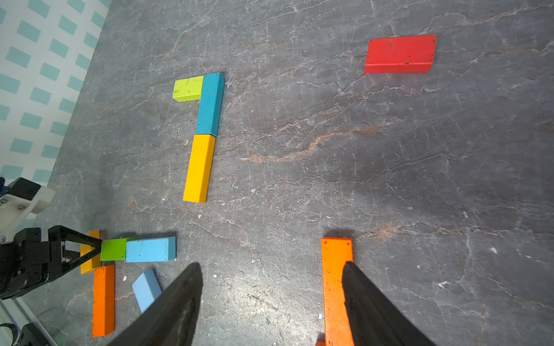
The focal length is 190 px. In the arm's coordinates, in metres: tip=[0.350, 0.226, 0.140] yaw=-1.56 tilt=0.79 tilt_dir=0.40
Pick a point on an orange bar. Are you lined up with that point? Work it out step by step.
Orange bar: at (336, 270)
Where the gripper would land if it went straight down: (316, 247)
Gap right in the image ≈ 0.021 m
Gap up in the image ≈ -0.017 m
Image right, in the arm's axes = (cos(yaw), sin(yaw)) = (cos(-1.56), sin(-1.56)) = (0.011, -1.000)
Image up, in the arm's axes = (-sin(yaw), cos(yaw)) = (1.000, 0.011)
Move = gap right × image right + gap up × image up = 0.021 × (0.011, -1.000) + (-0.017) × (1.000, 0.011) = (-0.017, -0.021) m
Goal = tip + move = (0.350, 0.226) + (-0.017, -0.021) = (0.333, 0.205) m
Length of the move = √((-0.017)² + (-0.021)²) = 0.027 m
Lined up (within 0.02 m)? 0.027 ≥ 0.02, so no
